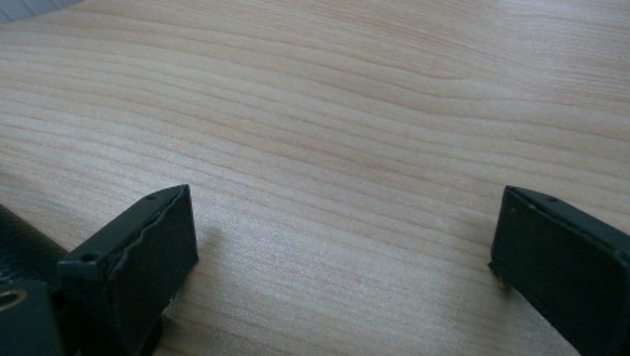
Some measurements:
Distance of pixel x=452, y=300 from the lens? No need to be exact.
9 cm.
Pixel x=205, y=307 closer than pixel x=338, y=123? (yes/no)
Yes.
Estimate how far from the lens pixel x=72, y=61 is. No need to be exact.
13 cm.
